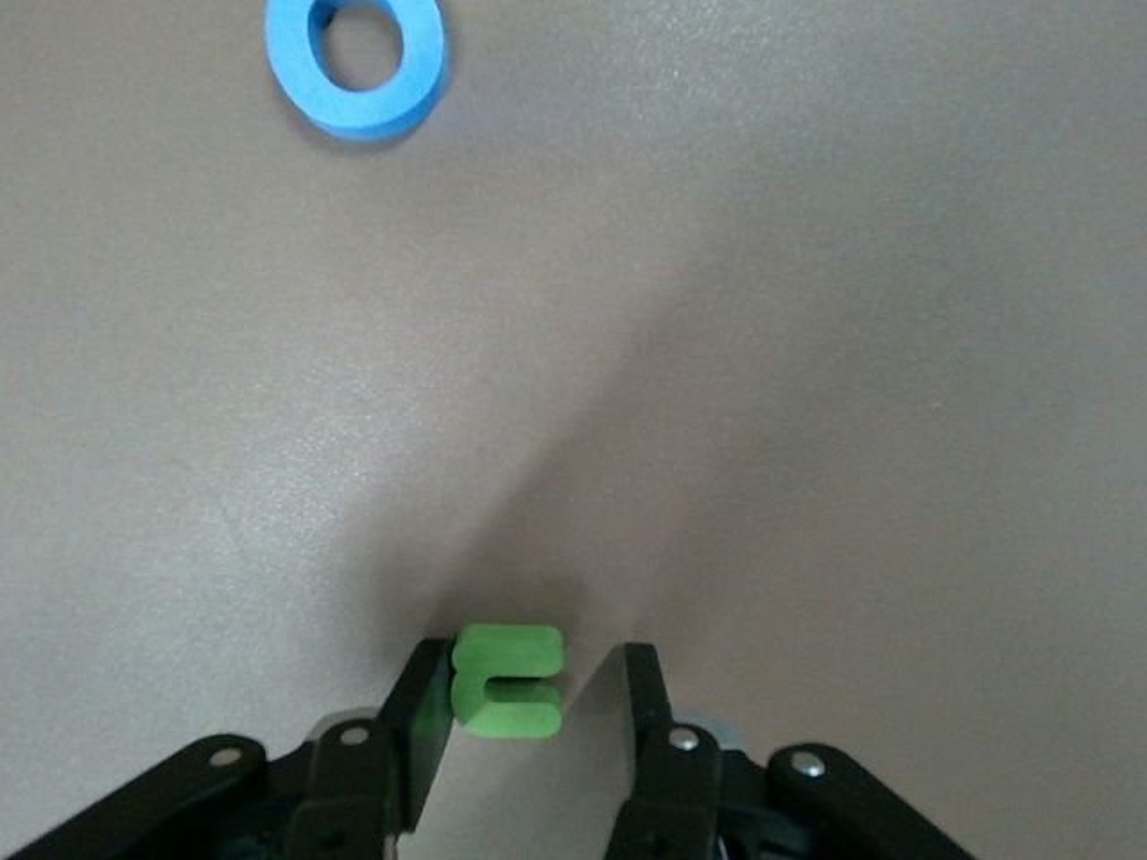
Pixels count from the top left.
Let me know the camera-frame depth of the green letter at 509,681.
15.7 cm

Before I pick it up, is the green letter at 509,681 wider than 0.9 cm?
yep

